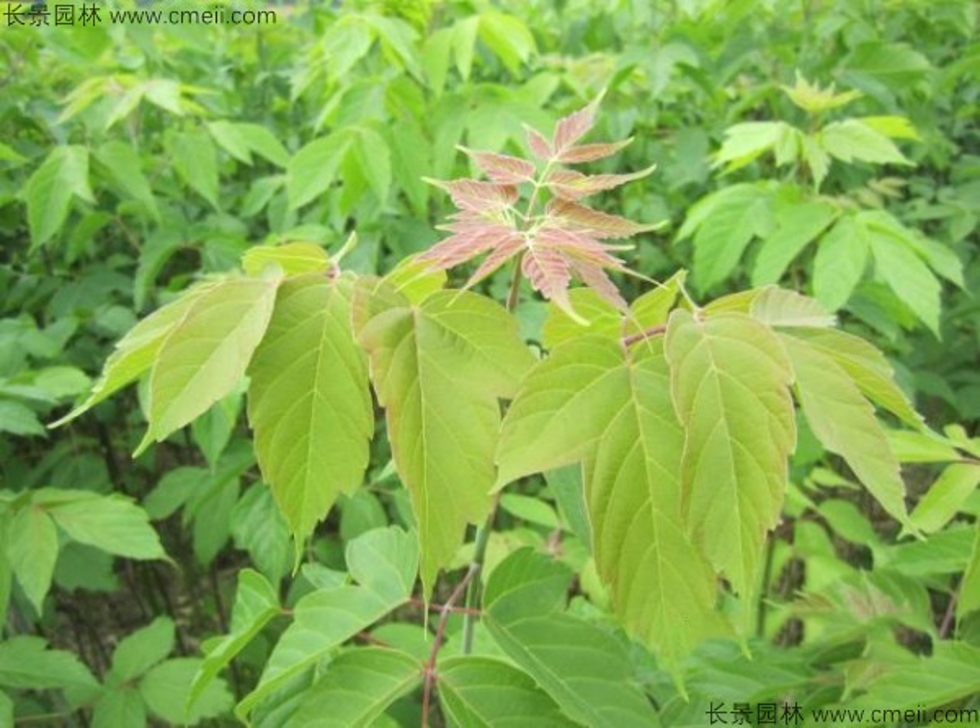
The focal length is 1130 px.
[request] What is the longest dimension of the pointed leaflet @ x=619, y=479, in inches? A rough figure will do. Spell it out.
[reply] three inches
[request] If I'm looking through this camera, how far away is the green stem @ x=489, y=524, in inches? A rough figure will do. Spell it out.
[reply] fourteen inches
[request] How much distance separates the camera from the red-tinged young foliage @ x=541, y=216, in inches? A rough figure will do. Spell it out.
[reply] thirteen inches
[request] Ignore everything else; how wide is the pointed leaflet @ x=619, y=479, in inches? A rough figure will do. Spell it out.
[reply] two inches
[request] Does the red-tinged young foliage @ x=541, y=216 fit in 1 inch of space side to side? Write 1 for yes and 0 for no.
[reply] 0
